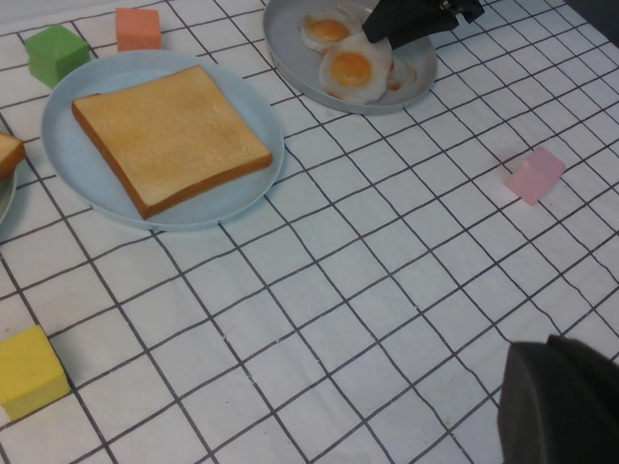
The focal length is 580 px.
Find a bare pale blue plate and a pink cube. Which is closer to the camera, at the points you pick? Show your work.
Bare pale blue plate: pixel (124, 69), depth ≈ 52.8 cm
Pink cube: pixel (534, 178), depth ≈ 58.3 cm
Depths: 52.8 < 58.3
Closer to the camera: bare pale blue plate
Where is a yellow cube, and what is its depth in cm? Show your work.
Location: (24, 369)
Opposite edges: (8, 338), (41, 406)
Size in pixels = √((41 - 8)² + (406 - 338)²) = 76 px
Real size ≈ 4.6 cm
Distance = focal length × real size / size in pixels = 580 × 4.6 / 76 = 35.1 cm
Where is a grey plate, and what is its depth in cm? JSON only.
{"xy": [296, 60], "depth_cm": 63.2}
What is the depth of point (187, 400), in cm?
38.7
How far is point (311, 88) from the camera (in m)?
0.589
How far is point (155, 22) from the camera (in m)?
0.542
